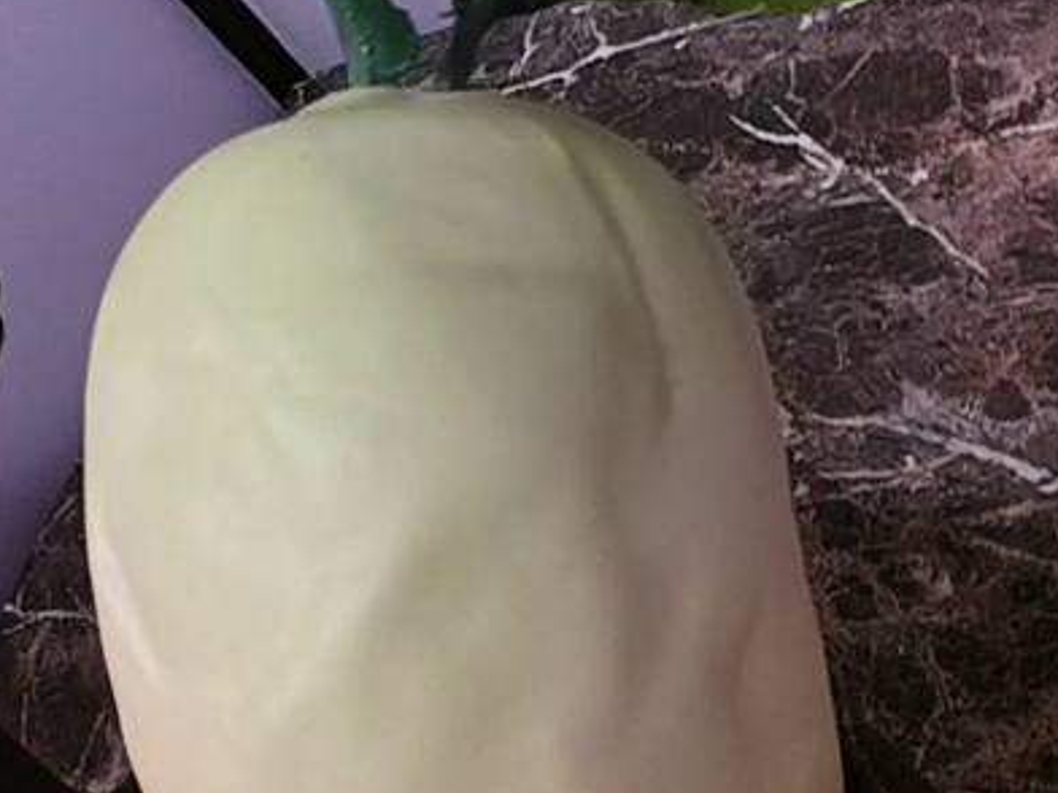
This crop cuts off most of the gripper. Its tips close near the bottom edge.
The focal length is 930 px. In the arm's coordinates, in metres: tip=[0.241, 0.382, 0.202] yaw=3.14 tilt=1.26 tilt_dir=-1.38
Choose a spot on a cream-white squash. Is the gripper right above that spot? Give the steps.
Cream-white squash: pixel (460, 624)
Spot straight below the gripper: (532, 778)
Error right in the image ~ 0.019 m, after correcting for the viewing angle (in raw pixels, the point is left of the landing spot)
Error up in the image ~ -0.002 m
Image right, in the arm's axes = (cos(yaw), sin(yaw)) = (cos(3.14), sin(3.14)) = (-1.000, 0.002)
Image up, in the arm's axes = (-sin(yaw), cos(yaw)) = (-0.002, -1.000)
Move = error right * image right + error up * image up = 0.019 * (-1.000, 0.002) + (-0.002) * (-0.002, -1.000) = (-0.019, 0.002) m
New position = tip + move = (0.241, 0.382) + (-0.019, 0.002) = (0.222, 0.384) m
Length of the move = sqrt((-0.019)**2 + 0.002**2) = 0.019 m
Lined up (within 0.02 m)? 0.019 < 0.02, so yes
